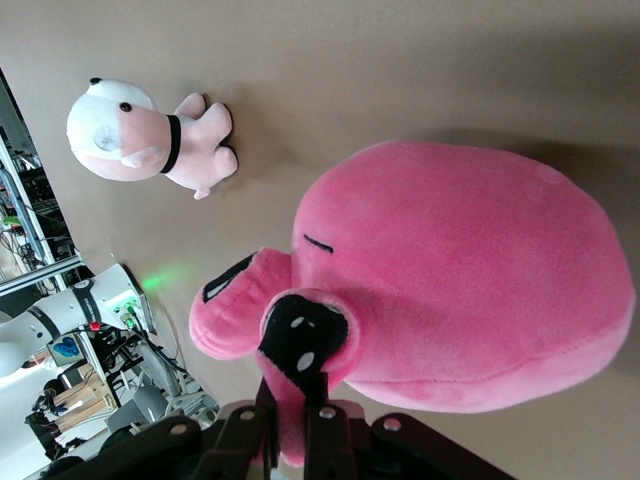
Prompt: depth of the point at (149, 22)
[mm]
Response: 542 mm.

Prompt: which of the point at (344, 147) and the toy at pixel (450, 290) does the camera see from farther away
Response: The point at (344, 147).

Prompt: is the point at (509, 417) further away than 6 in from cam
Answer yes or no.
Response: Yes.

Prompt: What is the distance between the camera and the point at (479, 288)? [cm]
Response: 17.0 cm.

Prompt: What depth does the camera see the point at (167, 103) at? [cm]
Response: 59.5 cm.

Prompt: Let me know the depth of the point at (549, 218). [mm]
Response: 179 mm.

